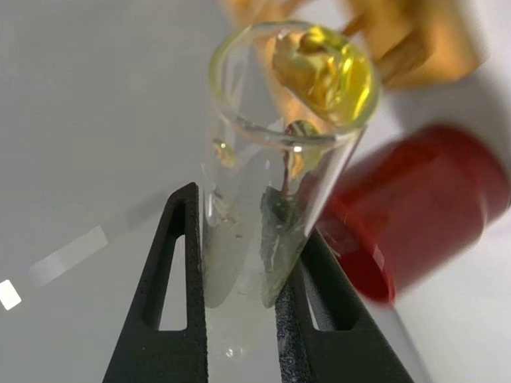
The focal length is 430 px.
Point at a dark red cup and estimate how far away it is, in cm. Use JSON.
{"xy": [416, 201], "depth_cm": 22.1}
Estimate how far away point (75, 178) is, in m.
0.397
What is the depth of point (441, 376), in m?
0.462
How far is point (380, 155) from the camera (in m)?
0.248
